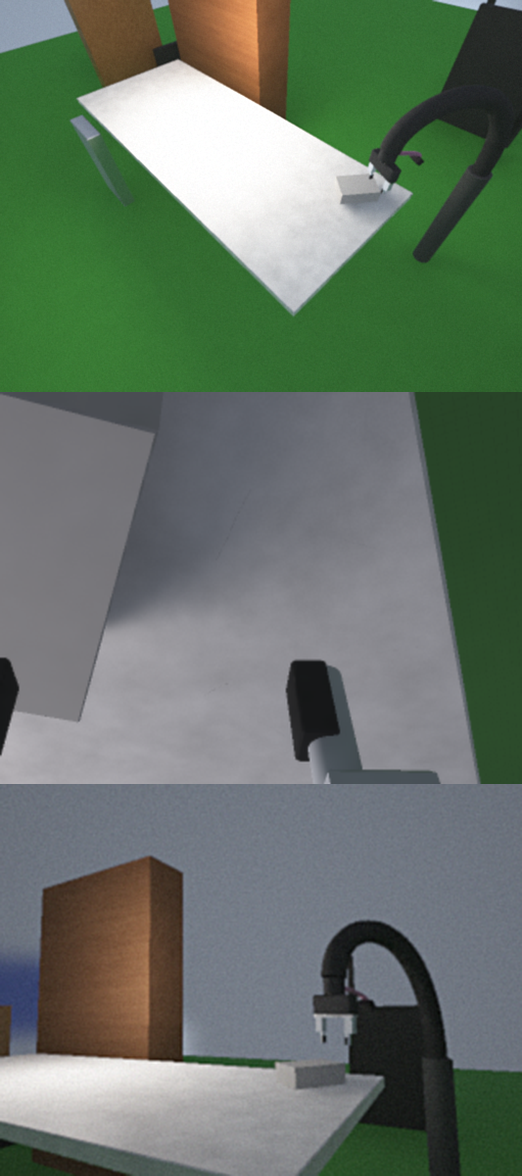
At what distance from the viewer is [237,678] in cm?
30.5

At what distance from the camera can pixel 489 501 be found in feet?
3.375

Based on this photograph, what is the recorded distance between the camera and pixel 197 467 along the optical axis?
21.2cm

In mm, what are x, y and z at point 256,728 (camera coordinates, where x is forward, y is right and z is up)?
(340, -4, -81)

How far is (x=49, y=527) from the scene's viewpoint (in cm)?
16.4

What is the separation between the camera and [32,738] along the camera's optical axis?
33.8 centimetres

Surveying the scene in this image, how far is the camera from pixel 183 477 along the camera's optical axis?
21.5 centimetres

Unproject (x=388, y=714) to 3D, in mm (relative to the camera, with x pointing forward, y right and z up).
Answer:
(335, 69, -69)

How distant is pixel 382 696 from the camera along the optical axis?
32.3cm

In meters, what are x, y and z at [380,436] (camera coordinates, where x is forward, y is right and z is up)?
(0.209, 0.041, 0.054)

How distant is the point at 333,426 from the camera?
0.672 feet

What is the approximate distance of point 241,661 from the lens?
29.5 centimetres
